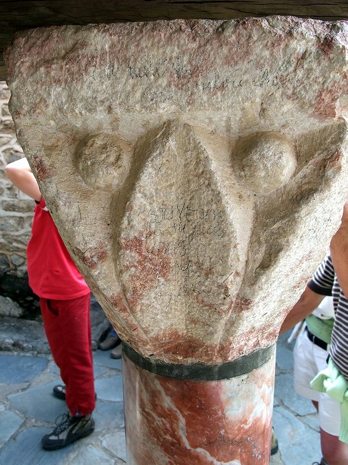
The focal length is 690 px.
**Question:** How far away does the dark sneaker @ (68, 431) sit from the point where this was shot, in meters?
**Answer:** 3.25 m

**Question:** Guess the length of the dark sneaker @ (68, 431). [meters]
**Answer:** 0.27 m

